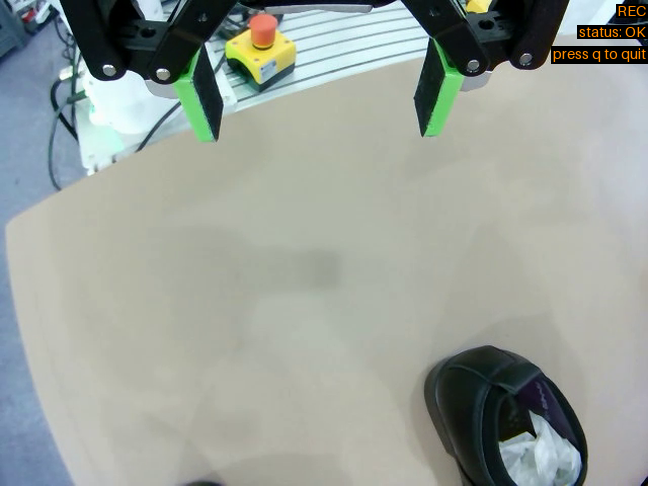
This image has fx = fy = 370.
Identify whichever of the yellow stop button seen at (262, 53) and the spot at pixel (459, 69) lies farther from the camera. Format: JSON {"estimate": "yellow stop button seen at (262, 53)"}
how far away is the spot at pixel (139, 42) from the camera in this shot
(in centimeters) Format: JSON {"estimate_cm": 8.2}
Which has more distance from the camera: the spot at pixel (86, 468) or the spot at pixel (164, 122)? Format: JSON {"estimate": "spot at pixel (164, 122)"}
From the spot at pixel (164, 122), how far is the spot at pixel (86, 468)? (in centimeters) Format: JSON {"estimate_cm": 41.9}
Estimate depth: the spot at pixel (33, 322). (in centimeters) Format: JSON {"estimate_cm": 24.8}
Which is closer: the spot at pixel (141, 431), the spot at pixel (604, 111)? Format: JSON {"estimate": "spot at pixel (141, 431)"}
